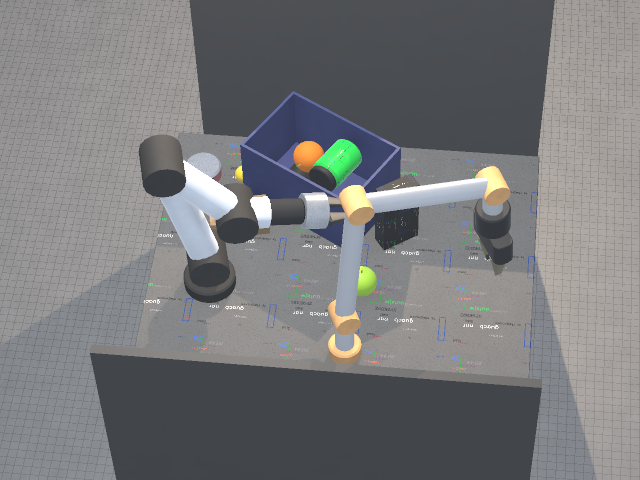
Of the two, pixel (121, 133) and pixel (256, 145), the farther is pixel (121, 133).
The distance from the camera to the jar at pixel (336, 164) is 4.11 metres.
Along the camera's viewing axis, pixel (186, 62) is 5.48 metres out.
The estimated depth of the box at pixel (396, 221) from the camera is 4.09 metres.
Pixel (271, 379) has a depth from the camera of 3.58 metres.
